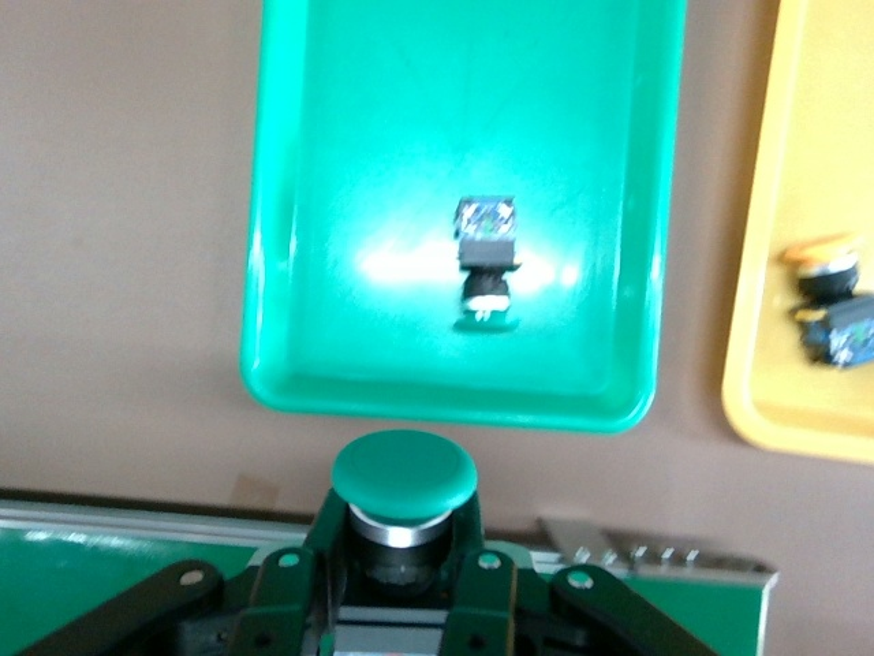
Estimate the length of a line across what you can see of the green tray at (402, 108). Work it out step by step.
Actual span ≈ 25.1 cm
Edge pixels: (252, 190), (667, 218)
Span in pixels = √((667 − 252)² + (218 − 190)²) = 416 px
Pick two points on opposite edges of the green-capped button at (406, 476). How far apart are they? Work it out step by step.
Actual span ≈ 3.6 cm
Edge pixels: (332, 476), (475, 476)
Span in pixels = 475 − 332 = 143 px
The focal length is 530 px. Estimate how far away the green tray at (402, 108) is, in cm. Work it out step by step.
Depth = focal length × actual span / span in pixels = 530 × 25.1 / 416 = 32.0 cm
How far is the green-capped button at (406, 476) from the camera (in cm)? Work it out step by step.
Depth = focal length × actual span / span in pixels = 530 × 3.6 / 143 = 13.3 cm
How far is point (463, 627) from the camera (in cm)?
9.0
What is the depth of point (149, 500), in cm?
34.6
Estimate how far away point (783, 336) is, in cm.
34.3
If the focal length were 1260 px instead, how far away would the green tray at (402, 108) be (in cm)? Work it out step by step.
Depth = focal length × actual span / span in pixels = 1260 × 25.1 / 416 = 76.0 cm
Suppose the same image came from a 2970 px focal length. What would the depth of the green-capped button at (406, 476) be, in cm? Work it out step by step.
Depth = focal length × actual span / span in pixels = 2970 × 3.6 / 143 = 74.8 cm
